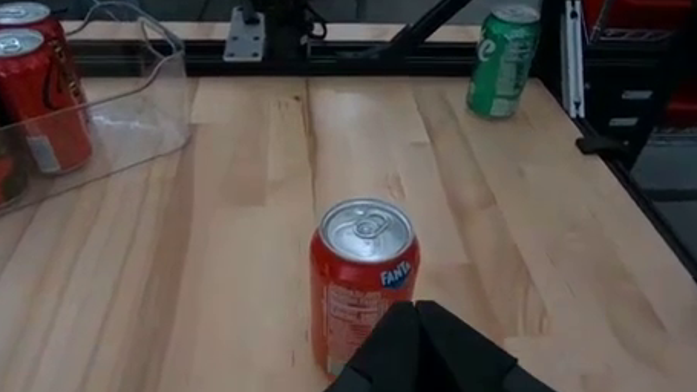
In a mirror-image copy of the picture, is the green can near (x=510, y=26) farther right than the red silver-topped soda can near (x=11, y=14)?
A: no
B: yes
A
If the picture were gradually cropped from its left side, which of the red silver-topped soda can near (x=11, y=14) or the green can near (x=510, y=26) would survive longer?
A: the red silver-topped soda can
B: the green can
B
